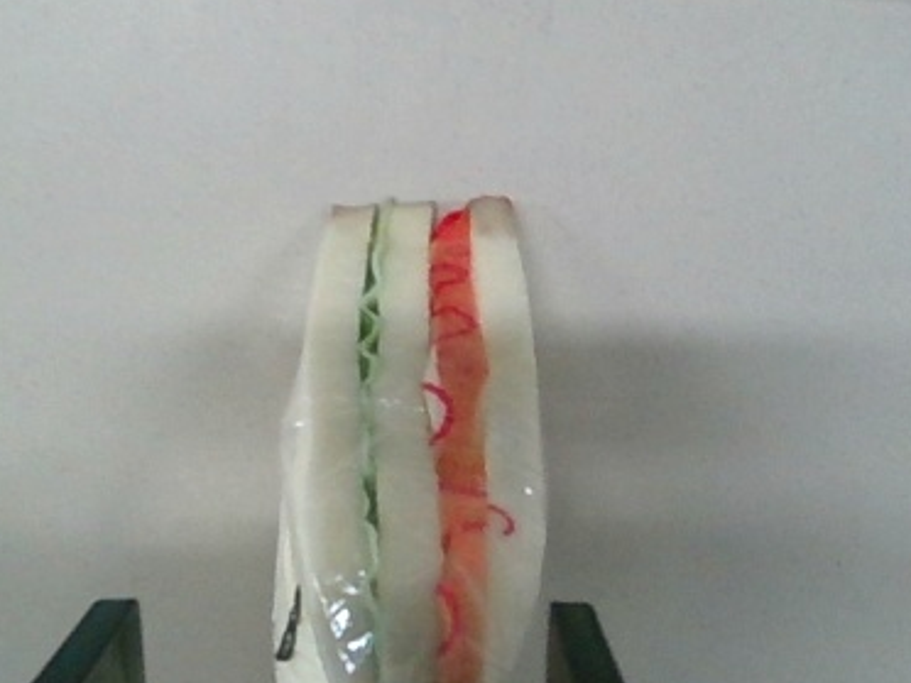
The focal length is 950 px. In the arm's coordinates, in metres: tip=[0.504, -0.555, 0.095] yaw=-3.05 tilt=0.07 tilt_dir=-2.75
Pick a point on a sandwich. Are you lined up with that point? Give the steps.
Sandwich: at (407, 578)
Spot straight below the gripper: (350, 590)
Gap right in the image: about 0.011 m
Gap up in the image: about 0.001 m
Image right, in the arm's axes = (cos(yaw), sin(yaw)) = (cos(-3.05), sin(-3.05)) = (-0.996, -0.091)
Image up, in the arm's axes = (-sin(yaw), cos(yaw)) = (0.091, -0.996)
Move = gap right * image right + gap up * image up = 0.011 * (-0.996, -0.091) + 0.001 * (0.091, -0.996) = (-0.011, -0.002) m
New position = tip + move = (0.504, -0.555) + (-0.011, -0.002) = (0.493, -0.557) m
Length of the move = sqrt((-0.011)^2 + (-0.002)^2) = 0.011 m
Lined up (within 0.02 m)? 0.011 < 0.02, so yes
